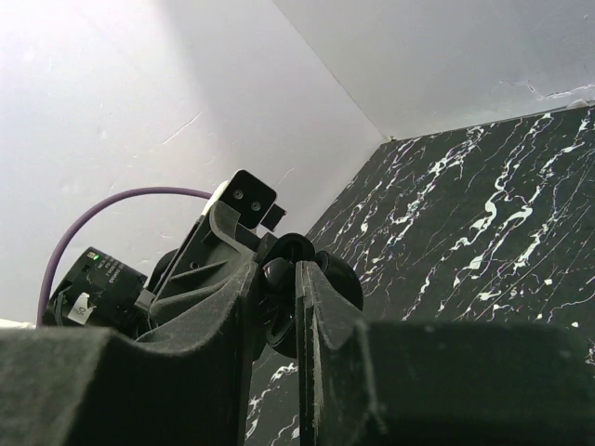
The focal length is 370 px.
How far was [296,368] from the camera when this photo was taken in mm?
491

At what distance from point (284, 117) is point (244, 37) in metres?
0.174

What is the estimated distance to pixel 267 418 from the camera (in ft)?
1.517

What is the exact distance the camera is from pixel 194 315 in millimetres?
88

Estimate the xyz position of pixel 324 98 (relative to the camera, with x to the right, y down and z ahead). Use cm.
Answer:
(5.9, -28.0, 80.2)

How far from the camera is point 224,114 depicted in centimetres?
72.3

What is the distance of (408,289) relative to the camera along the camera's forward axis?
1.460 ft

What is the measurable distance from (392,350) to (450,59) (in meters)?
0.651

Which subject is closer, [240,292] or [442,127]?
[240,292]

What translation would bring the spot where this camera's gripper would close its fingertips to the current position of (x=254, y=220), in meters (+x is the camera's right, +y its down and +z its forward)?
(-0.027, -0.021, 0.143)

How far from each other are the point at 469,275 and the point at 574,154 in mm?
183

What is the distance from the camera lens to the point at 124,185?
26.24 inches

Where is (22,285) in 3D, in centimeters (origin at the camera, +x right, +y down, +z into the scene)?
(-47.2, 10.2, 62.0)

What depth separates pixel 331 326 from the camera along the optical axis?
7.9cm

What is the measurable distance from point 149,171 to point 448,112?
0.561 m

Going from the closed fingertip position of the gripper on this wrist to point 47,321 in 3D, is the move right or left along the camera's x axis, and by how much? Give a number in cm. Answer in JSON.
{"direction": "left", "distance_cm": 16.4}

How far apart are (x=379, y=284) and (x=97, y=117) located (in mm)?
558

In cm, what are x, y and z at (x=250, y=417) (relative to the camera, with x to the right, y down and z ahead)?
(-6.4, 25.7, 48.8)

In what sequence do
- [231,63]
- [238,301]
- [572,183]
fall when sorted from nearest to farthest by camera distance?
[238,301]
[572,183]
[231,63]

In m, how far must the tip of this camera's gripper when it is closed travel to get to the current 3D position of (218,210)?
0.123

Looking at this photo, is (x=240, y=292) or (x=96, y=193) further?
(x=96, y=193)

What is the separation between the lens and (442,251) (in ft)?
1.470

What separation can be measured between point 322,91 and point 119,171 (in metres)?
0.447

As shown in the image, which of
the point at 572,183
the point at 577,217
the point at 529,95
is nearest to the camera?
the point at 577,217

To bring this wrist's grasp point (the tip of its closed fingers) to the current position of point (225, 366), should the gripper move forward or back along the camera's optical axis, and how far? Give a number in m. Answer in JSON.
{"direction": "back", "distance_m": 0.079}

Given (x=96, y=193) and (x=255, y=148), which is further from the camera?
(x=255, y=148)

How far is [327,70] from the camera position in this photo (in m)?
0.799
